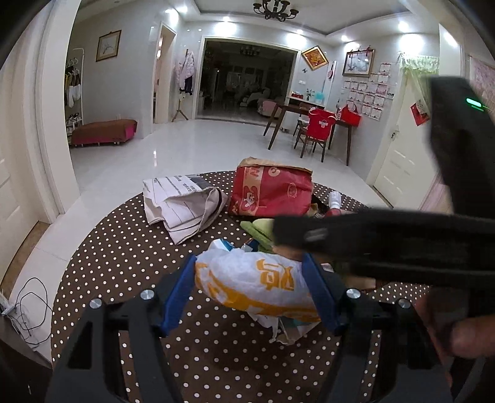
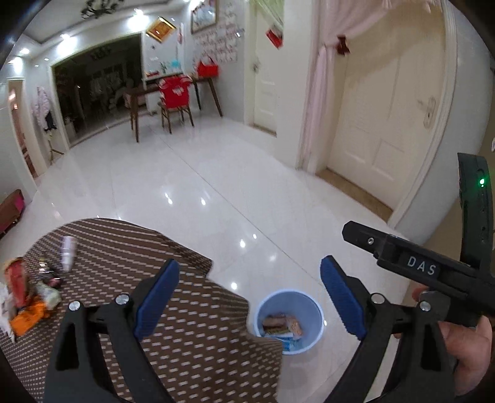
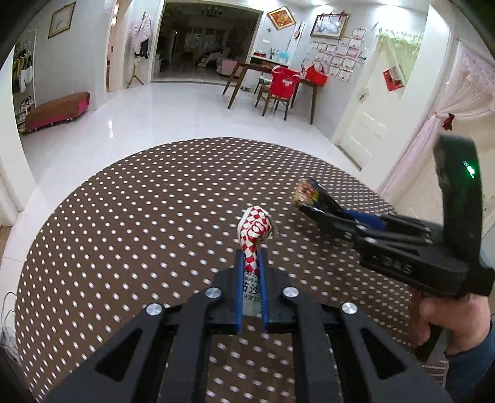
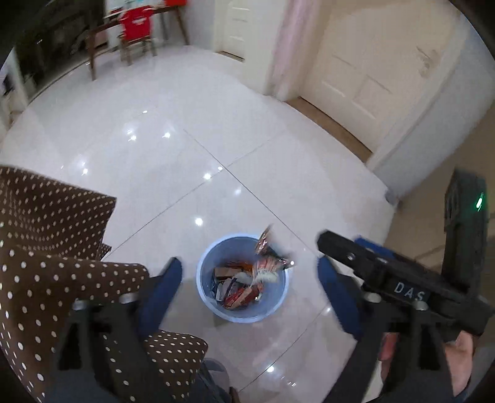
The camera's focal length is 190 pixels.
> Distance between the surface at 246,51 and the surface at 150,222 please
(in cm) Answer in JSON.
{"result_cm": 137.8}
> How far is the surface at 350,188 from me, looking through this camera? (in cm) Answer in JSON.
{"result_cm": 101.1}
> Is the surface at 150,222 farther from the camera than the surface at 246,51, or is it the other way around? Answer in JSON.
{"result": "surface at 246,51"}
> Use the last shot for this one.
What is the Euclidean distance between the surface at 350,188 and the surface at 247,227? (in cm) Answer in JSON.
{"result_cm": 67.1}
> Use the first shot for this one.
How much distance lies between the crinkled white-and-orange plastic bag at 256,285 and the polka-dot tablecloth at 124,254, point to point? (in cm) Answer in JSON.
{"result_cm": 17.0}
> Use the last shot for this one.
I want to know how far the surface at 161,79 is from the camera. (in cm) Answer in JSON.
{"result_cm": 129.2}
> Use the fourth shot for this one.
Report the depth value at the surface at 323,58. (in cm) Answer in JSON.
{"result_cm": 101.2}
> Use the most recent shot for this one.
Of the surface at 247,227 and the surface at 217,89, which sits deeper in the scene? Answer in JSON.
{"result": "surface at 217,89"}
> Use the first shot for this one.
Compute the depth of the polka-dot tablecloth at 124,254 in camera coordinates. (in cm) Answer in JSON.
{"result_cm": 17.5}
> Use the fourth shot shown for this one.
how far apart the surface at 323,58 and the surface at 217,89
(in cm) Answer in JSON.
{"result_cm": 86.5}
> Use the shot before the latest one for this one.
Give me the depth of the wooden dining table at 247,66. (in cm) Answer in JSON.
{"result_cm": 212.2}
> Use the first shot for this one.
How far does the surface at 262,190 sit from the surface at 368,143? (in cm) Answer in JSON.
{"result_cm": 291.1}
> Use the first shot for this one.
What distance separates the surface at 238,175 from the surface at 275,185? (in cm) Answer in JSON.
{"result_cm": 5.4}
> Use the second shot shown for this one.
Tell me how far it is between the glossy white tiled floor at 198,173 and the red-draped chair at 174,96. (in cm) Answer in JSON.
{"result_cm": 134.7}
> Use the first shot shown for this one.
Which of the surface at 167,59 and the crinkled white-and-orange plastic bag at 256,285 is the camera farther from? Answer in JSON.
{"result": "surface at 167,59"}
